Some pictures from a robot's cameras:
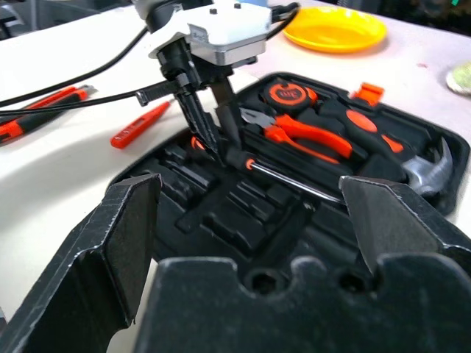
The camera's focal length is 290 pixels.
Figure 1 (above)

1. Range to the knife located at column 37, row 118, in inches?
14.2
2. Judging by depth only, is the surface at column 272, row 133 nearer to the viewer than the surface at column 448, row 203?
nope
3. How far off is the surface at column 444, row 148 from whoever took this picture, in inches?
10.7
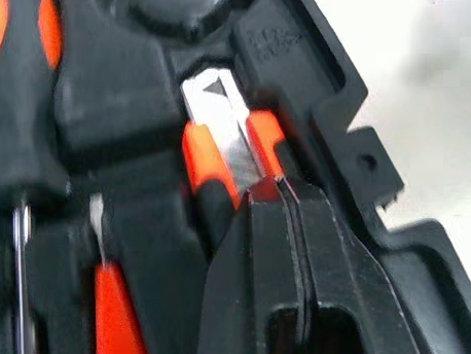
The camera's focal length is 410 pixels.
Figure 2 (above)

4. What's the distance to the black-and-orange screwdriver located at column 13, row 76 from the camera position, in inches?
4.4
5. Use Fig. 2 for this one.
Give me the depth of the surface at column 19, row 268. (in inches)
3.9
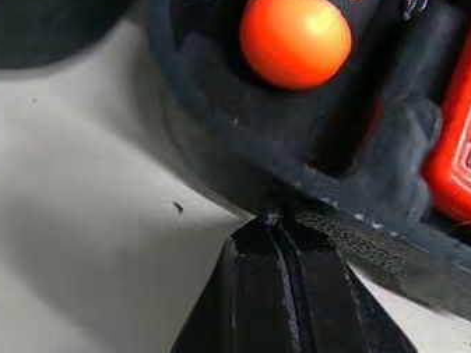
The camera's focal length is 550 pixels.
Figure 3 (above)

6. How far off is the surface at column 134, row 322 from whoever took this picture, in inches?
3.8
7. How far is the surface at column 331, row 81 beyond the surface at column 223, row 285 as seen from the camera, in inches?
1.5
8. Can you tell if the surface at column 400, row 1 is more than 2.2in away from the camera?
yep
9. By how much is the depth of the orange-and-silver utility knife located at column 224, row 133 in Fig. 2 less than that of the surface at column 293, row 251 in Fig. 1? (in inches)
3.9
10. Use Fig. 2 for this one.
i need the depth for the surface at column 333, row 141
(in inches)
4.0
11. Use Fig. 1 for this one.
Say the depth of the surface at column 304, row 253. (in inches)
8.4
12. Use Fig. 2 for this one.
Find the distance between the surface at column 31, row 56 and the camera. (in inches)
4.6
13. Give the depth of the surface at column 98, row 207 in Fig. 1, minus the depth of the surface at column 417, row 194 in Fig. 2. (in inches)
-2.4
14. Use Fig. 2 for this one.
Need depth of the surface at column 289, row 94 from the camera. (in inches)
4.5
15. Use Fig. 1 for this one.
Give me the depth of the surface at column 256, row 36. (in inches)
7.0
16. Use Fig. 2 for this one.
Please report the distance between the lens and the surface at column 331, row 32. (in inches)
4.6
